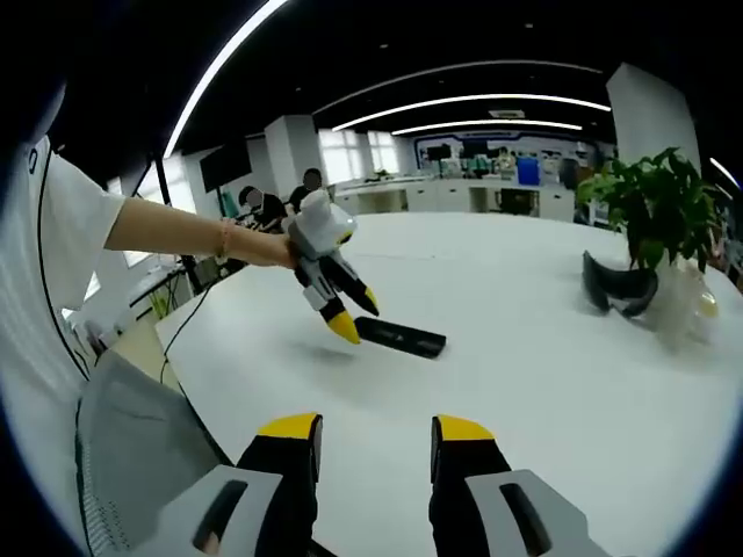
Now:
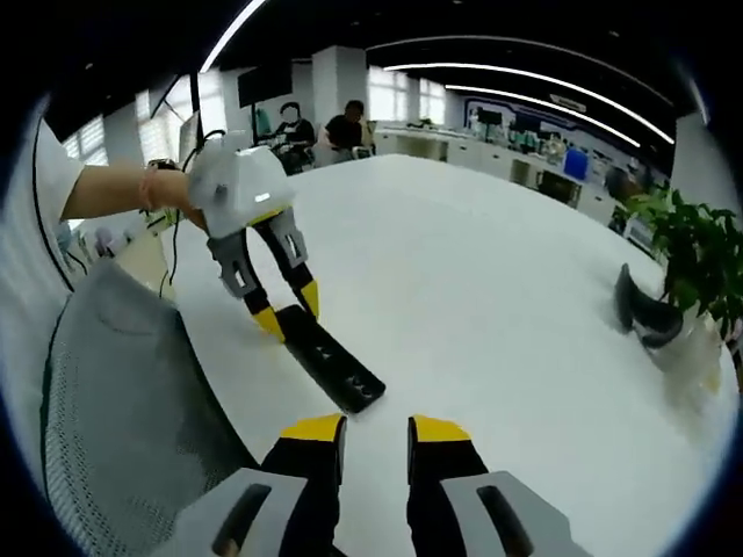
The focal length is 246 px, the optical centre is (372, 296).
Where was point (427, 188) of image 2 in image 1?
[393, 241]
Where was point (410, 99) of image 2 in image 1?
[362, 154]
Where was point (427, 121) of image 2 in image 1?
[383, 172]
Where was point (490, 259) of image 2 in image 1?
[461, 291]
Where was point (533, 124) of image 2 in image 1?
[480, 146]
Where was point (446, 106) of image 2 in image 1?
[397, 153]
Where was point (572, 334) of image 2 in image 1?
[554, 333]
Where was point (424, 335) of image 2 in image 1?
[413, 375]
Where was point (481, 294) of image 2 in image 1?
[458, 325]
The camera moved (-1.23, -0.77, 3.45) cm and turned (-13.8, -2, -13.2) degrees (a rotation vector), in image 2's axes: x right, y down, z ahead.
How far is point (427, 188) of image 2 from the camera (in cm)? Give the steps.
Match in image 1: (393, 241)
Lens distortion: too large to triangulate
Depth ≈ 65.5 cm
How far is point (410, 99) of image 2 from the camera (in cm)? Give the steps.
Match in image 1: (362, 154)
Lens distortion: too large to triangulate
Depth ≈ 319.1 cm
